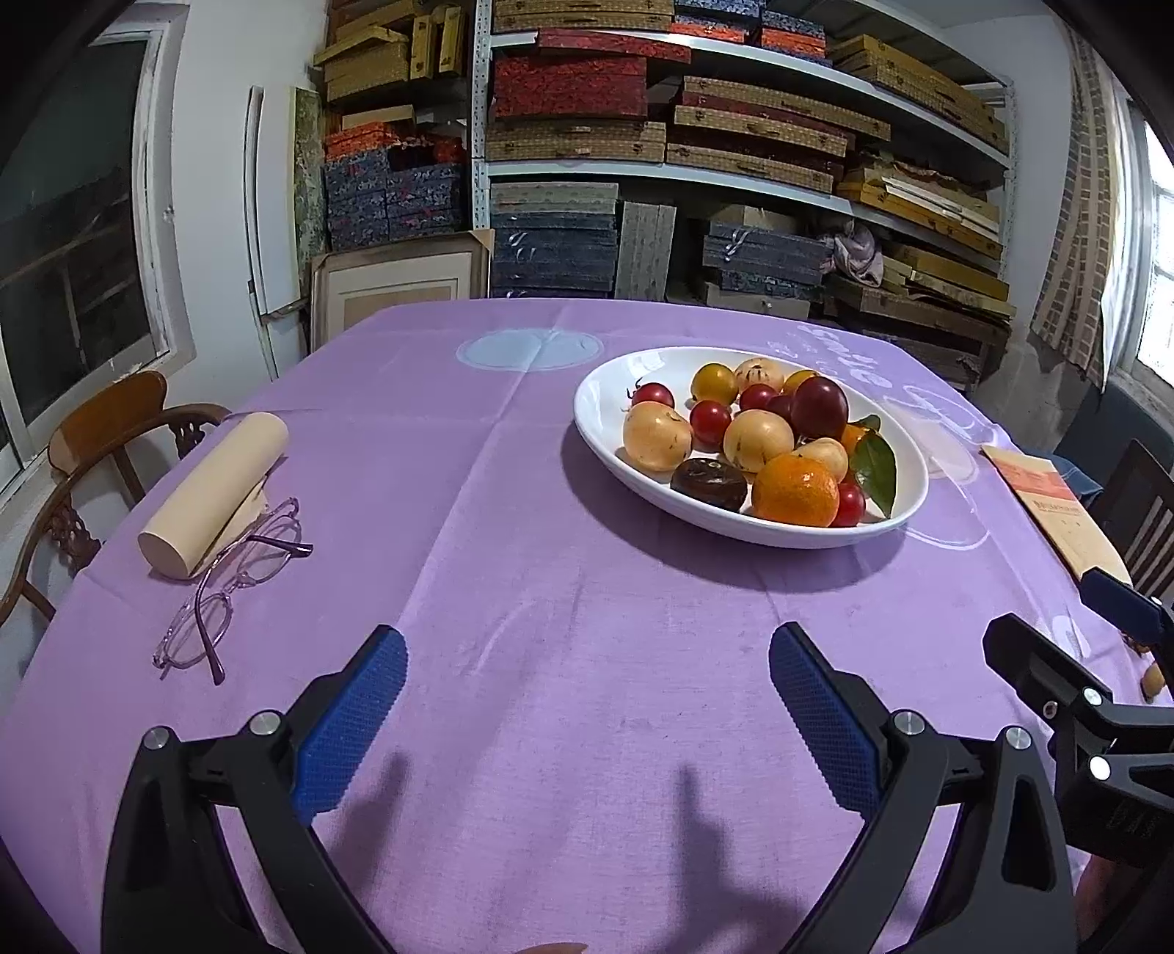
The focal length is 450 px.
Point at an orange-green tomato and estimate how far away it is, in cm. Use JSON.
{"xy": [715, 382], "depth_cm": 33.4}
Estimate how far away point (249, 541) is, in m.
0.203
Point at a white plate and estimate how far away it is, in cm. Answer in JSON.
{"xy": [601, 398], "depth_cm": 32.1}
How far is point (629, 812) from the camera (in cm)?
13.0
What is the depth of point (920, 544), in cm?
24.2
